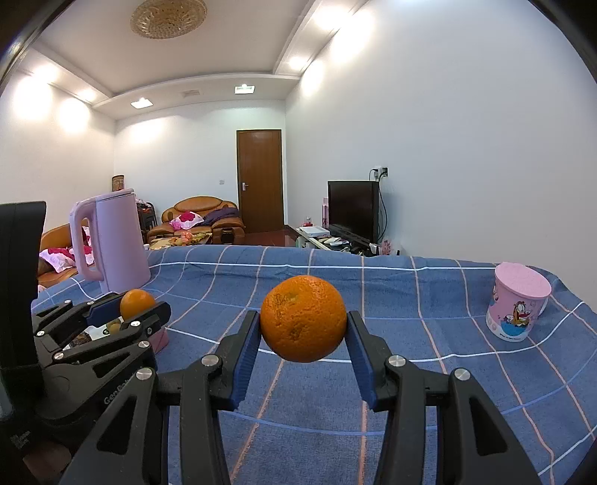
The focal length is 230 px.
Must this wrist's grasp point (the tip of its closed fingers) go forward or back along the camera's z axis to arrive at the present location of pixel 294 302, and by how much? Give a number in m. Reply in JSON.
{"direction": "back", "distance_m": 0.024}

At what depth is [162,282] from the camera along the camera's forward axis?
0.43m

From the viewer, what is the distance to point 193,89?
2822mm

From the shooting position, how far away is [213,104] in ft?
11.50

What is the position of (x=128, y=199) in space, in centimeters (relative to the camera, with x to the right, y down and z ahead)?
(-36.3, -12.0, 37.1)

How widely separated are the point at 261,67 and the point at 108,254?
3.70m

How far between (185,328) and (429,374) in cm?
30.8

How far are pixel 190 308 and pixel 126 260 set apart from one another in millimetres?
209

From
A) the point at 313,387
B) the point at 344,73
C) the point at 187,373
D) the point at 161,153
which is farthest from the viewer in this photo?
the point at 161,153

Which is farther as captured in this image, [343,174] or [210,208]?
[210,208]

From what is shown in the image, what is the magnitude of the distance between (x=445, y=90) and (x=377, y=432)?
1434mm

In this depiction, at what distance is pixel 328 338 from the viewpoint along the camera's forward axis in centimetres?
10.1

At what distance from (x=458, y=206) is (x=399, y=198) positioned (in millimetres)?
509

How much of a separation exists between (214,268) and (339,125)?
7.206ft

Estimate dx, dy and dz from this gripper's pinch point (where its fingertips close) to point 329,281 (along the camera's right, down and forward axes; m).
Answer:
(0.044, 0.004, 0.236)

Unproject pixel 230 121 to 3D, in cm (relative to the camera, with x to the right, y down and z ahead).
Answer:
(-136.1, -260.4, 370.9)

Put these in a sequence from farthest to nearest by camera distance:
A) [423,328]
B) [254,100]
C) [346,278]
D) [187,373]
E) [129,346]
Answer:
[254,100] → [346,278] → [423,328] → [129,346] → [187,373]

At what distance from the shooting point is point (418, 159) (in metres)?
1.18

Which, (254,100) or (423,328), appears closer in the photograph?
(423,328)

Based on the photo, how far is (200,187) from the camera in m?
3.87

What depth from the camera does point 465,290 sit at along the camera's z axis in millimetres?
302

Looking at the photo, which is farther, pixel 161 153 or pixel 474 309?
pixel 161 153

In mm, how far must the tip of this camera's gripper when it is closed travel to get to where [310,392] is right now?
111

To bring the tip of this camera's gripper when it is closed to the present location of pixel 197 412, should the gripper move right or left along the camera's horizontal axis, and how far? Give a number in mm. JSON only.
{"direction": "left", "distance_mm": 30}

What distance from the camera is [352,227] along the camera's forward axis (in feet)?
5.98

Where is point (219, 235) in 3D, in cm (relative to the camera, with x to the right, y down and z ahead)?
(-115.2, -30.1, 310.8)

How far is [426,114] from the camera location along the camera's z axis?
3.296 feet
